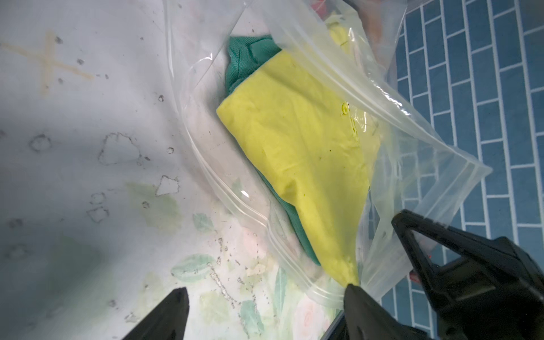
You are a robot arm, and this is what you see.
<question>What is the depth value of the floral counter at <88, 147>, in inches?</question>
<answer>4.3 inches or so.</answer>
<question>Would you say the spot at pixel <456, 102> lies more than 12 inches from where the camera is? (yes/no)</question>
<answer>yes</answer>
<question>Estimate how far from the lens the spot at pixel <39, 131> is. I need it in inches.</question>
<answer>I'd say 3.7 inches.</answer>
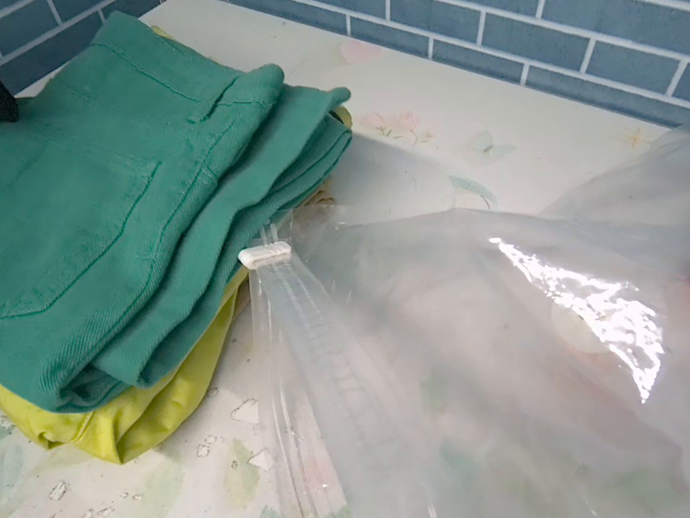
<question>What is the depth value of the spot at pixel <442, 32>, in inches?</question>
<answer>24.8 inches or so.</answer>
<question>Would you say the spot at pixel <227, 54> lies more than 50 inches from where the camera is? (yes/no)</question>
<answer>no</answer>
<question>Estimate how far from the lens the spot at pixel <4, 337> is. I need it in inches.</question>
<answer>I'd say 9.9 inches.</answer>
